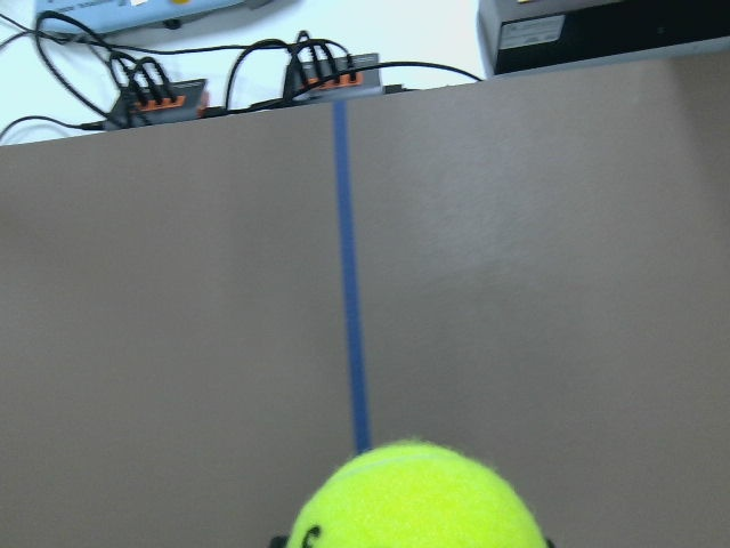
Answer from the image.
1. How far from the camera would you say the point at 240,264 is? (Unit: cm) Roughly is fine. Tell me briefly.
Seen from the camera, the point at 240,264 lies at a depth of 37 cm.
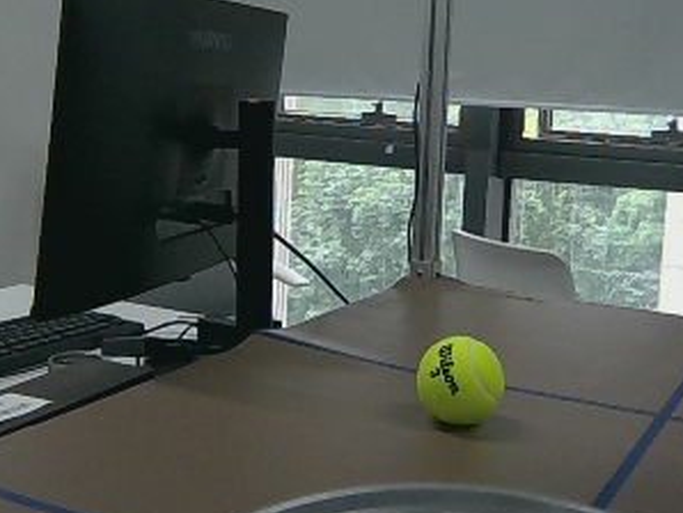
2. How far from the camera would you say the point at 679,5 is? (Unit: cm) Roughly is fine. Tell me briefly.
Seen from the camera, the point at 679,5 lies at a depth of 238 cm.
